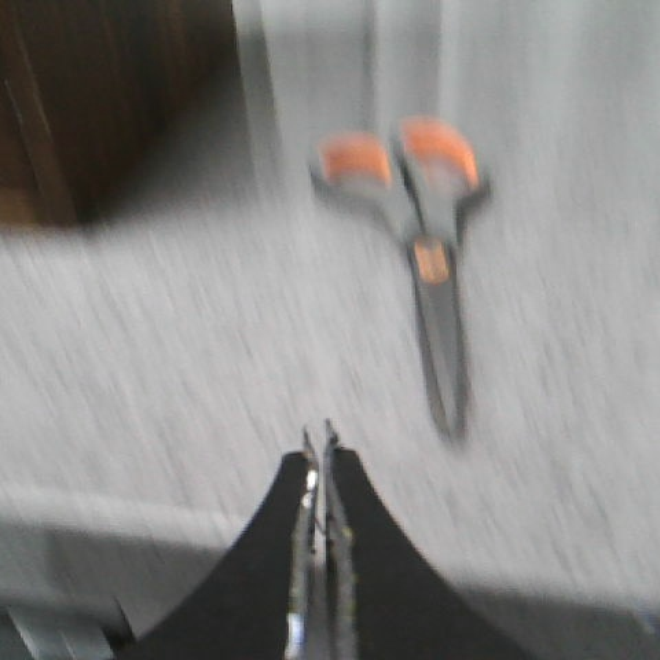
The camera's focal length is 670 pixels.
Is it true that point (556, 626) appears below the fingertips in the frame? yes
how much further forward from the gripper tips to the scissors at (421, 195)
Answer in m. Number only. 0.189
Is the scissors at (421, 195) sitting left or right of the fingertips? right
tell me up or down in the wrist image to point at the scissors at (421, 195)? up
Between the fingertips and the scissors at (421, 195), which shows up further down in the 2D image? the fingertips
